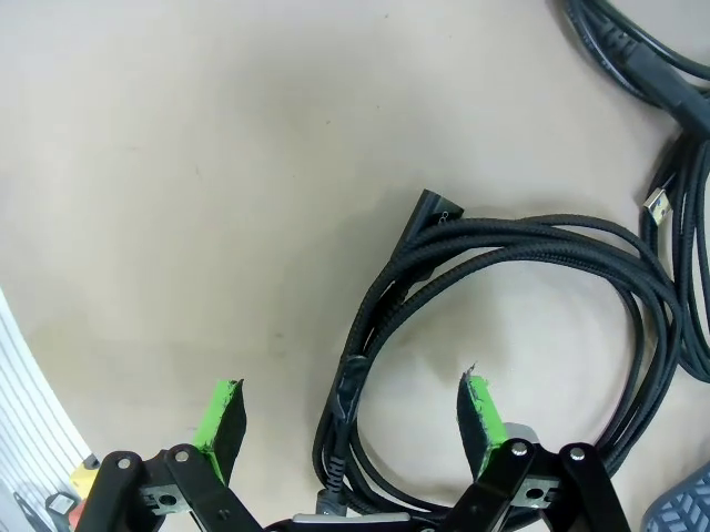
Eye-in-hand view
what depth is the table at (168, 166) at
It's about 0.154 m away.
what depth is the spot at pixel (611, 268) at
It's about 0.135 m away.
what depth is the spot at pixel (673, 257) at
It's about 0.135 m away.
